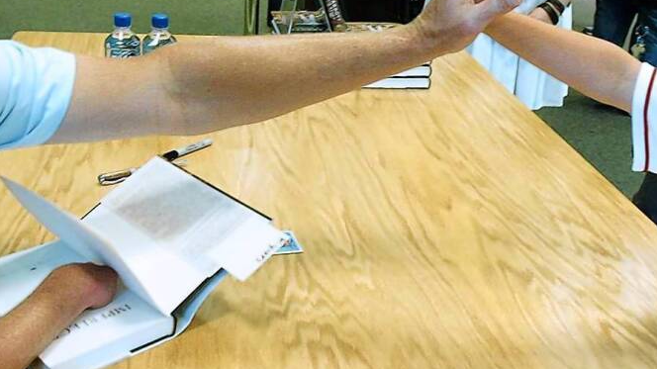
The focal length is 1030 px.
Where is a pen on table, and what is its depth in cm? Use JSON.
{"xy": [165, 155], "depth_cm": 121.3}
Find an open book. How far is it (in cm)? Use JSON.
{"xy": [146, 261], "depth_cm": 94.8}
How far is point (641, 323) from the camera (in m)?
0.950
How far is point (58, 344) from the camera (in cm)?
84.8
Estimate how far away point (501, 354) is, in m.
0.897
